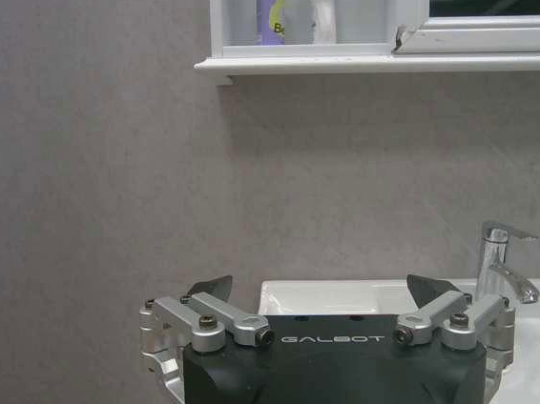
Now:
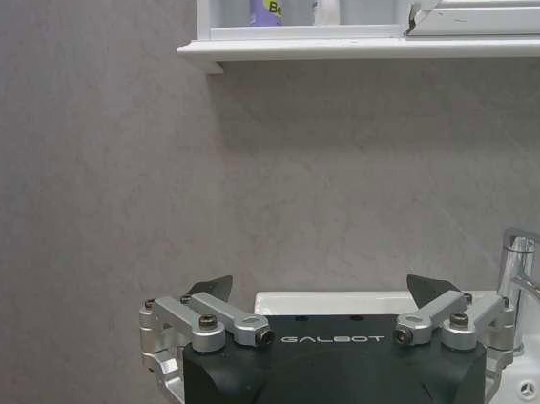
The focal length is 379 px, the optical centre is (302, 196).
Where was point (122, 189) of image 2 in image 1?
[140, 188]
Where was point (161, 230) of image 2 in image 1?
[176, 225]
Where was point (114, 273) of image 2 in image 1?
[133, 266]
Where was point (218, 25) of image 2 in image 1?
[228, 43]
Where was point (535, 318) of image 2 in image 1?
[513, 304]
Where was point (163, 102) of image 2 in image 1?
[178, 110]
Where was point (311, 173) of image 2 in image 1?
[311, 174]
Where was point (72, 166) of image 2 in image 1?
[95, 168]
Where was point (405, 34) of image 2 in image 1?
[393, 52]
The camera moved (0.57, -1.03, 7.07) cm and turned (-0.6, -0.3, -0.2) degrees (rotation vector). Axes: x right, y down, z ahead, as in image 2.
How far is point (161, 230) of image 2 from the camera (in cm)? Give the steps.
Match in image 1: (176, 225)
Lens distortion: small
With the camera's turn undone = (176, 225) rotated by (0.6, 0.3, 0.2) degrees = (178, 221)
Parallax in x = 178 - 161 = 17 px
Pixels from centre = 178 - 302 = -124 px
Depth = (focal length · move right - pixels from centre · move ahead) / parallax = (379 · 0.57 - (-124) · 7.07) / 17 = (216.03 - (-876.68)) / 17 = 1092.71 / 17 = 64.3 cm
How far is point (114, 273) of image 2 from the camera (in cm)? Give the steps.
Match in image 1: (133, 266)
Lens distortion: small
With the camera's turn undone = (133, 266) rotated by (0.6, 0.3, 0.2) degrees = (135, 261)
Parallax in x = 135 - 114 = 21 px
Pixels from centre = 135 - 302 = -167 px
Depth = (focal length · move right - pixels from centre · move ahead) / parallax = (379 · 0.57 - (-167) · 7.07) / 21 = (216.03 - (-1180.69)) / 21 = 1396.72 / 21 = 66.5 cm
